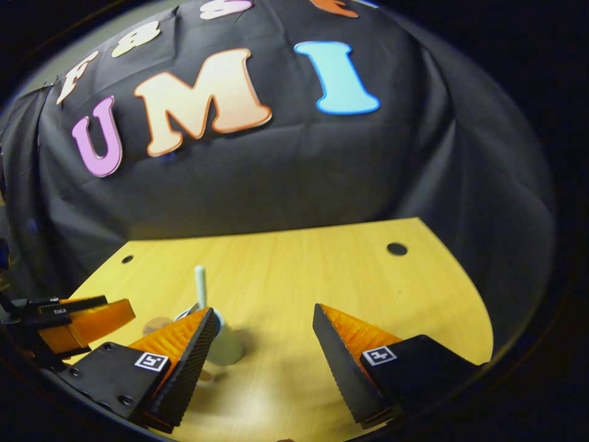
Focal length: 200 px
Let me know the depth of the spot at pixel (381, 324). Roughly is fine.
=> 25 cm
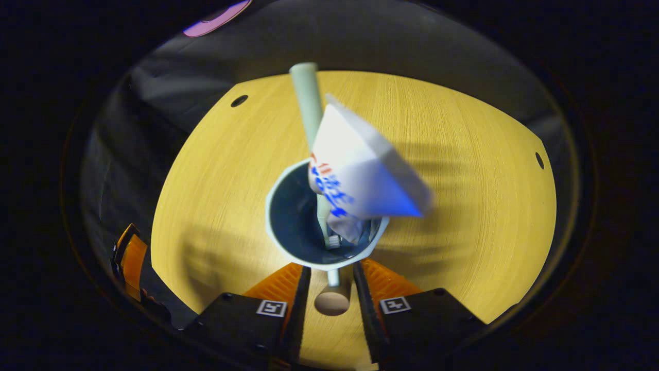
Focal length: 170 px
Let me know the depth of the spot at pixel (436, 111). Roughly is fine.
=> 23 cm
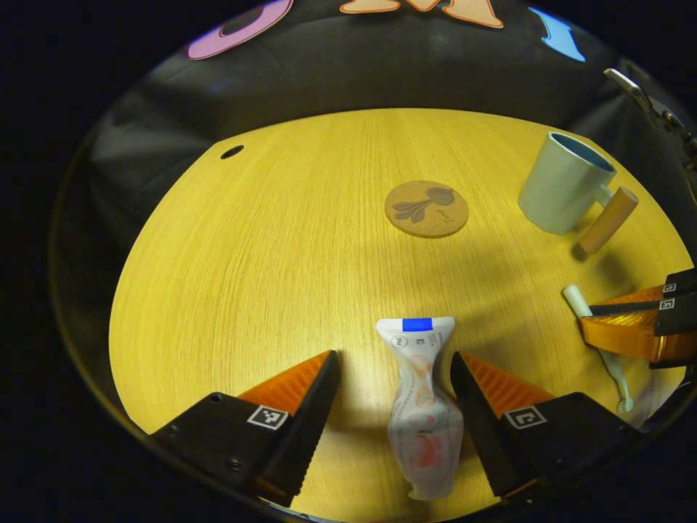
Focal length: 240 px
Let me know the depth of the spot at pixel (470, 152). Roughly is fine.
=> 27 cm
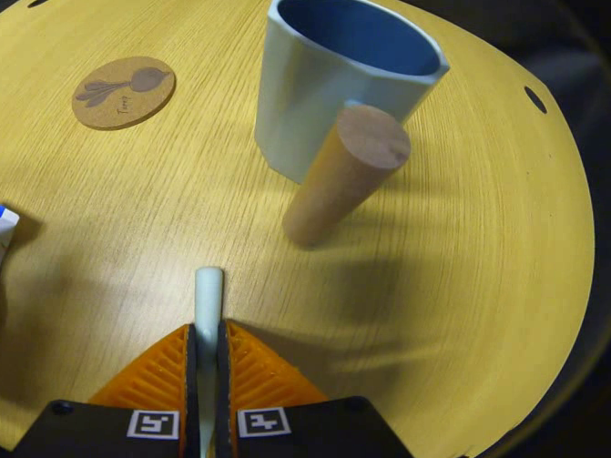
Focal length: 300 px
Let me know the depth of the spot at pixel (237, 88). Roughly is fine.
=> 18 cm
